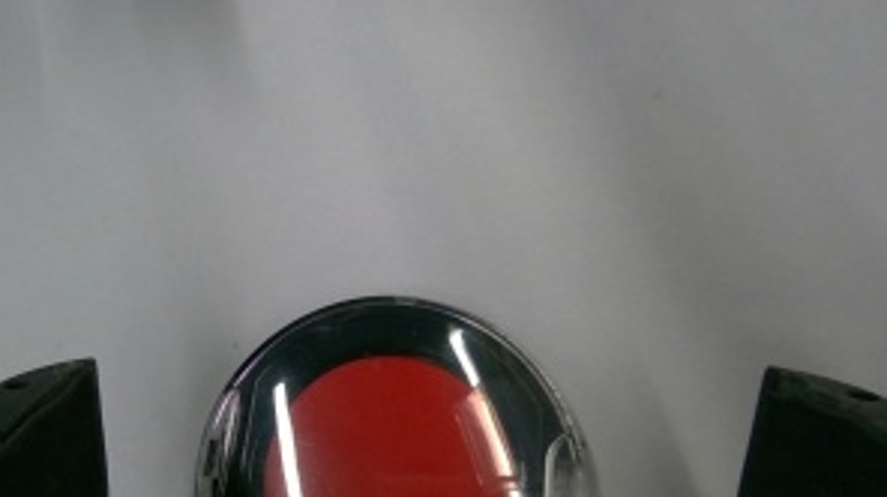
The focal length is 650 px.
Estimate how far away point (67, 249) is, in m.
0.130
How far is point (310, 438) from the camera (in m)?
0.105
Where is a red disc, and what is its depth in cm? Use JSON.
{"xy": [391, 480], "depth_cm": 10.2}
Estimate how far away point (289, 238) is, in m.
0.127
